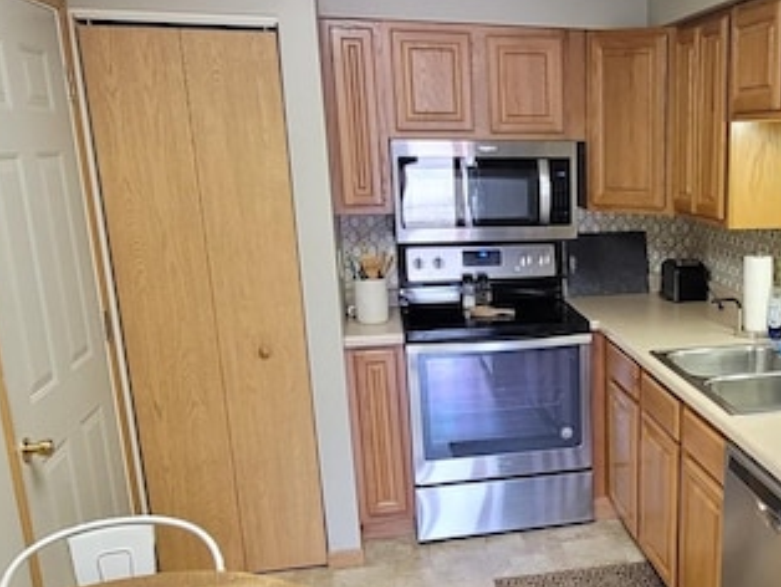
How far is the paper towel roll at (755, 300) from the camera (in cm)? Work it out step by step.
Edges: (758, 254), (756, 336)
Actual span ≈ 30.5 cm
Span in the image = √((758 - 756)² + (336 - 254)²) = 82 px
Focal length ≈ 750 px
Depth = focal length · actual span / span in the image = 750 · 30.5 / 82 = 279.0 cm
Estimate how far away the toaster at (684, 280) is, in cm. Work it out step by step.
Edges: (659, 280), (709, 280)
Actual span ≈ 23.0 cm
Span in the image = 709 - 659 = 50 px
Depth = focal length · actual span / span in the image = 750 · 23.0 / 50 = 345.0 cm
